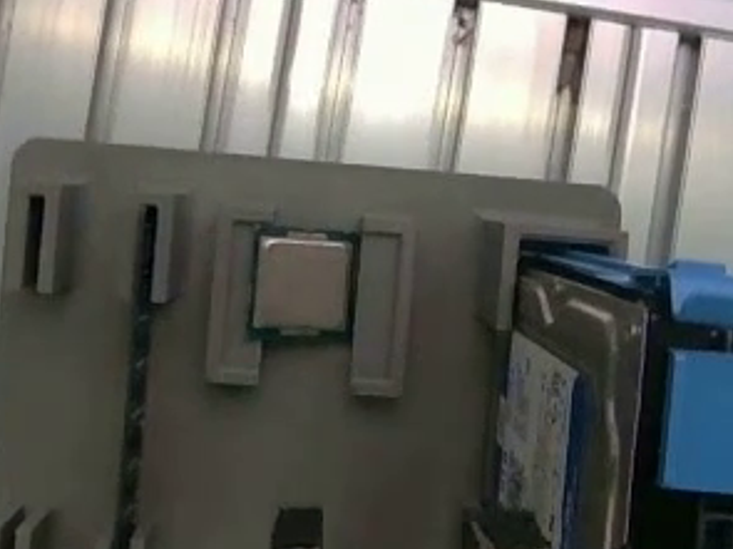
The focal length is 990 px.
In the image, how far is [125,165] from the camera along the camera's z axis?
0.329 metres

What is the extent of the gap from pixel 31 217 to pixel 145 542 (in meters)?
0.110

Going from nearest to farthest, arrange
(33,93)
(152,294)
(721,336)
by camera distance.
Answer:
(721,336)
(152,294)
(33,93)

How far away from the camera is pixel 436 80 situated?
34.1 cm

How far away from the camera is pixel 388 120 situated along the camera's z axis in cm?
34.1

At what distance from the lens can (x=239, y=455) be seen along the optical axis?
1.110 feet

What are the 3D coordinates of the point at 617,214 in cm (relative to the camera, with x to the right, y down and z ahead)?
(8.6, -2.1, 34.1)

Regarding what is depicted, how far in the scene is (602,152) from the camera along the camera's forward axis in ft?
1.133

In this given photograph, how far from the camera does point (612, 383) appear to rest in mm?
206

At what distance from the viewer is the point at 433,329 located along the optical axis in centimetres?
33.7

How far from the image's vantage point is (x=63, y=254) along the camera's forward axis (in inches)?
12.48

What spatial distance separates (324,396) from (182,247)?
6.9 cm

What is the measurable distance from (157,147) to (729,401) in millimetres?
209

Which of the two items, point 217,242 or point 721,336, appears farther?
point 217,242

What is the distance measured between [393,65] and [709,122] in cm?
11.3

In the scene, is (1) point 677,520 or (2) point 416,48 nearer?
(1) point 677,520

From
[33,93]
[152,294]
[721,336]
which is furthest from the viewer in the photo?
[33,93]

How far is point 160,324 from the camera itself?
0.334 metres

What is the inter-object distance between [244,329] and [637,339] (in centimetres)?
16.2

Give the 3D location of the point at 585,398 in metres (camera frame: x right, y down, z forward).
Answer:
(0.048, 0.027, 0.224)

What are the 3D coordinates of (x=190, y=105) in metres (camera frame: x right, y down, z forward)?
(-0.061, -0.059, 0.337)

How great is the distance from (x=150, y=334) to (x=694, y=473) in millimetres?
195

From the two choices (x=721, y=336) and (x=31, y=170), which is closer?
(x=721, y=336)
